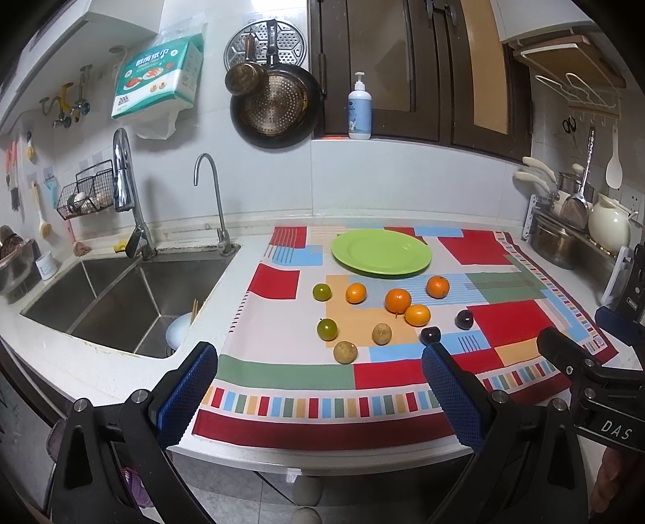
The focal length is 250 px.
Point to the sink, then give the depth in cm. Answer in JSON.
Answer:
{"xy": [121, 298], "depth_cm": 51.6}

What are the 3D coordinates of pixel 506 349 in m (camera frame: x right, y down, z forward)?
(0.276, 0.112, 0.277)

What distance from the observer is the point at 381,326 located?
1.019 ft

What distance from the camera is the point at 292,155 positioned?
577mm

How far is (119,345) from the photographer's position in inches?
19.19

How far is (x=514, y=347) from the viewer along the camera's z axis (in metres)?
0.278

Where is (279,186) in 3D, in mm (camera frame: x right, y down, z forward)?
(-107, -229, 620)

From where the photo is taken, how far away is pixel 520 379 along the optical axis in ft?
0.743

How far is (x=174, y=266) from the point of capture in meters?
0.593

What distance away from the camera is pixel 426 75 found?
0.490 metres

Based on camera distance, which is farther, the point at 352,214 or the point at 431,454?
the point at 352,214

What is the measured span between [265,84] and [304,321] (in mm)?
520

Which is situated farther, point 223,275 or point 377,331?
point 223,275

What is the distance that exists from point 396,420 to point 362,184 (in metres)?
0.555

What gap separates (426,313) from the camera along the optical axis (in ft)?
1.072

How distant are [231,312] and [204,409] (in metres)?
0.178

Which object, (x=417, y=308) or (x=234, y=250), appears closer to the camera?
(x=417, y=308)

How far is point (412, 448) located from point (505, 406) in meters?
0.184
